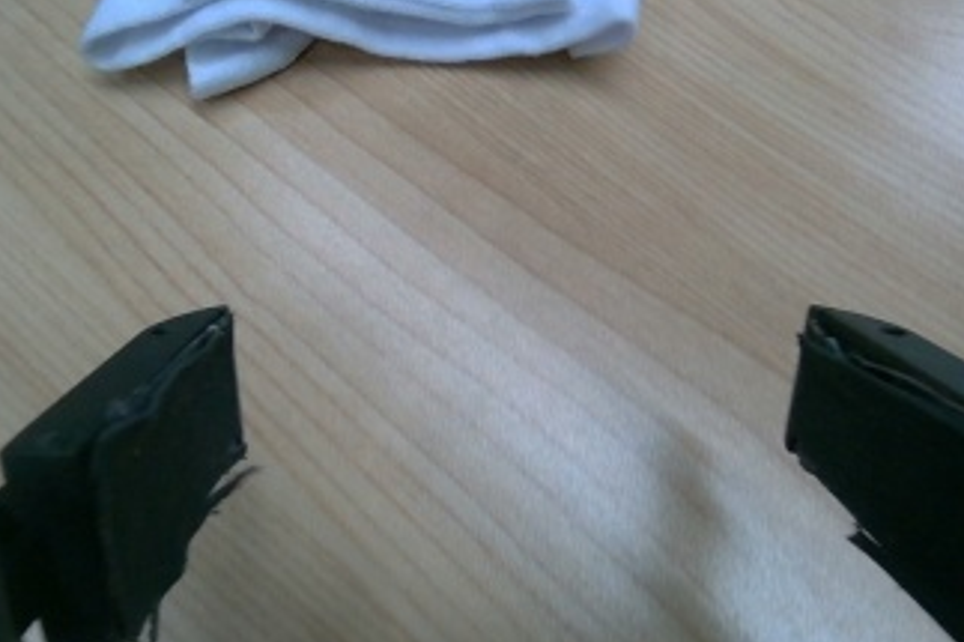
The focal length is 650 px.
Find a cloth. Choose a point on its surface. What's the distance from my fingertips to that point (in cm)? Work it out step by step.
Where the fingertips would meet: at (506, 336), depth ≈ 11.2 cm
Cloth: at (431, 1), depth ≈ 15.8 cm
Forward = object depth − fingertip depth = 15.8 − 11.2 = 4.6 cm
Right of the fingertips ≈ -1.5 cm
Down from the fingertips ≈ -7.9 cm
Distance = √(forward² + right² + down²) = √(4.6² + (-1.5)² + (-7.9)²) = 9.3 cm
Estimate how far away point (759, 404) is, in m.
0.131
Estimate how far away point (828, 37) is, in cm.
17.1
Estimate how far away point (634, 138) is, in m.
0.160
